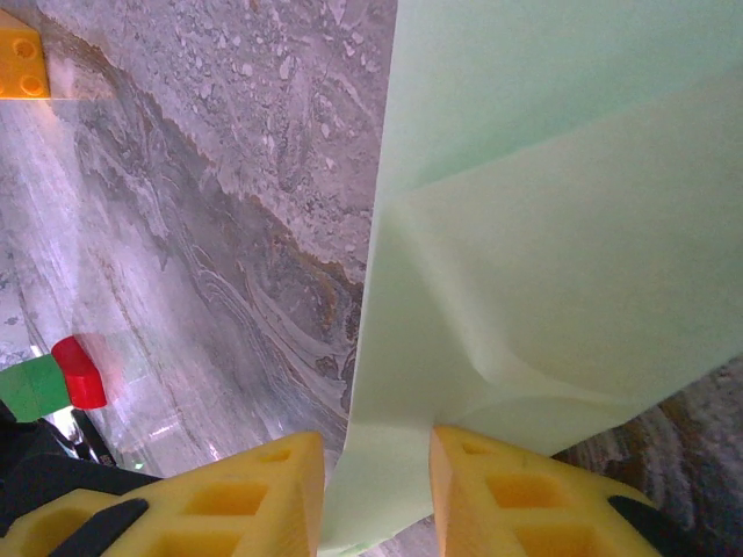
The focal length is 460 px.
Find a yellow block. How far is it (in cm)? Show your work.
Pixel: (23, 64)
Edge pixels: (25, 24), (25, 99)
Apparent span = 99 - 24 = 75 px
Real span ≈ 3.5 cm
Depth = focal length * real span / apparent span = 460 * 3.5 / 75 = 21.5 cm
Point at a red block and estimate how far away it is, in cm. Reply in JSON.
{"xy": [78, 371], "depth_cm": 33.3}
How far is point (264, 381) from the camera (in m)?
0.149
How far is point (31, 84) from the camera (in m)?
0.226
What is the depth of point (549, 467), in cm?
7.2
